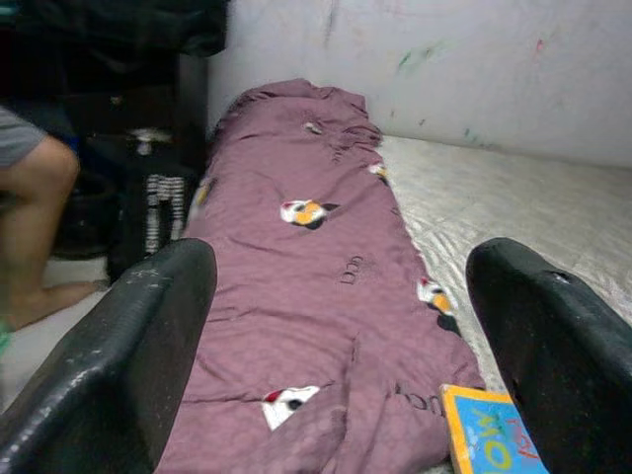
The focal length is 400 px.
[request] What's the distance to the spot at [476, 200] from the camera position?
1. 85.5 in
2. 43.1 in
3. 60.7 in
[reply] 2.
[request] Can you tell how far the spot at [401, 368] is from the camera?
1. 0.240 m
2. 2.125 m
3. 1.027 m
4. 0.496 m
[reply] 4.
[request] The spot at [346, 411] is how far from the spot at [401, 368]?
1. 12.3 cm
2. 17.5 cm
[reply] 1.
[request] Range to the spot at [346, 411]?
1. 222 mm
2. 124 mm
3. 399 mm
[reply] 3.
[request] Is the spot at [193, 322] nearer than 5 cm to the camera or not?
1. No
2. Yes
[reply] 1.
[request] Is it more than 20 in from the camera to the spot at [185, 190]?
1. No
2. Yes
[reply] 2.
